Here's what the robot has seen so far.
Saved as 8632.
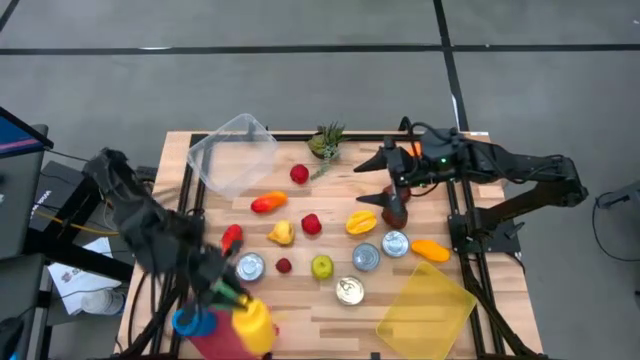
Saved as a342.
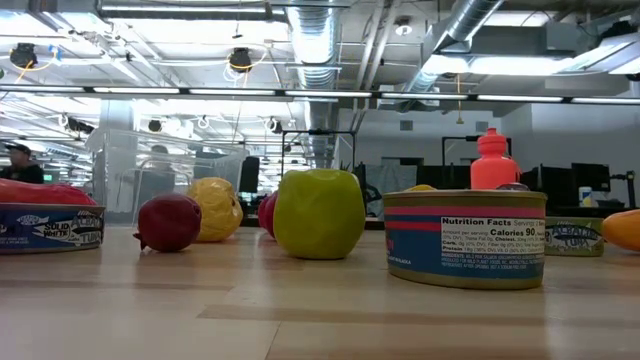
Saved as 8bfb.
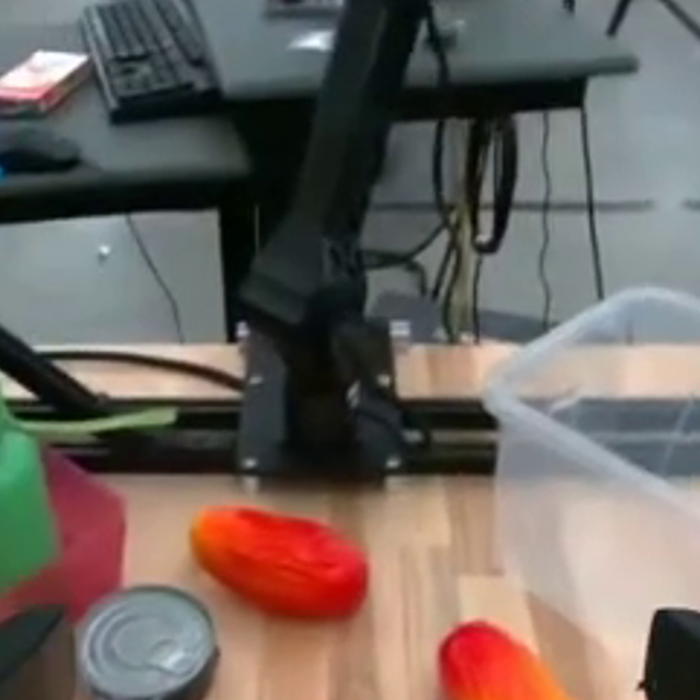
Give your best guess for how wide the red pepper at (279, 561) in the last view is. 6.6 cm
